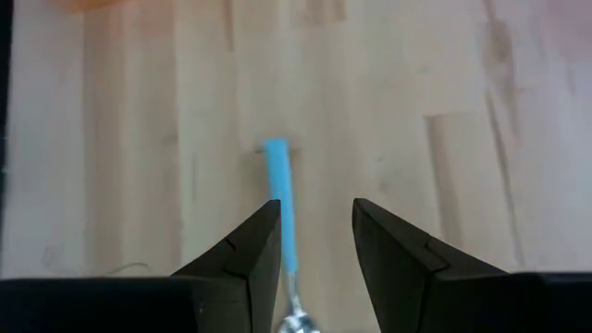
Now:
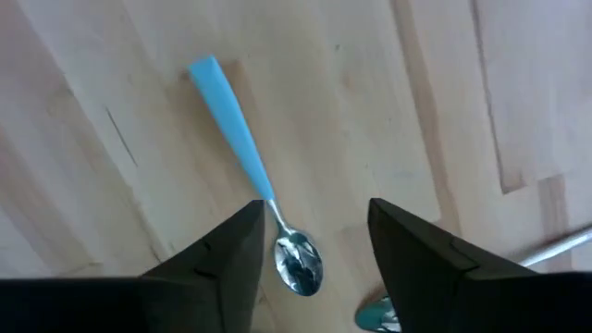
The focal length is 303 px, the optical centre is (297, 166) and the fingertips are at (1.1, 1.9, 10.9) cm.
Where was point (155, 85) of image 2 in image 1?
[235, 150]
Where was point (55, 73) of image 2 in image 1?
[173, 124]
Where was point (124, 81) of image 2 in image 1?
[215, 142]
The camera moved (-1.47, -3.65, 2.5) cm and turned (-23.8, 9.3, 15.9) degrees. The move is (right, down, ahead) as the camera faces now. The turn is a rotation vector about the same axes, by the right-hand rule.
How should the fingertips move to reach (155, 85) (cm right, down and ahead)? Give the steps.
Match in image 1: (235, 150)
Lens distortion: small
Without the rotation = (235, 150) rotated by (23.8, -9.3, -15.9) degrees = (150, 39)
Disparity in y = 39 - 85 = -46 px
Pixels from centre = 39 - 166 = -127 px
Depth = (focal length · move down - pixels from centre · move ahead) / disparity = (303 · (-3.65) - (-127) · 2.5) / (-46) = (-1105.95 - (-317.5)) / (-46) = -788.45 / (-46) = 17.1 cm
Right of the camera = (x - centre x) · depth / focal length = (155 - 297) · 17.1 / 303 = -8.0 cm
Down from the camera = (y - centre y) · depth / focal length = (85 - 166) · 17.1 / 303 = -4.6 cm
Offset = (right, down, depth) - fingertips = (-8.0, -4.6, 17.1) - (1.1, 1.9, 10.9) = (-9.1, -6.5, 6.2) cm
Would the fingertips close on that exact spot? no
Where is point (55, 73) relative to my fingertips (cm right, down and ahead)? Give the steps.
Match in image 1: (173, 124)
Lens distortion: small
Without the rotation = (173, 124) rotated by (23.8, -9.3, -15.9) degrees = (59, 25)
Disparity in y = 25 - 73 = -48 px
Pixels from centre = 25 - 166 = -141 px
Depth = (focal length · move down - pixels from centre · move ahead) / disparity = (303 · (-3.65) - (-141) · 2.5) / (-48) = (-1105.95 - (-352.5)) / (-48) = -753.45 / (-48) = 15.7 cm
Right of the camera ≈ -12.8 cm
Down from the camera ≈ -4.9 cm
Offset = (right, down, depth) - fingertips = (-12.8, -4.9, 15.7) - (1.1, 1.9, 10.9) = (-13.9, -6.8, 4.8) cm
Would the fingertips close on that exact spot? no
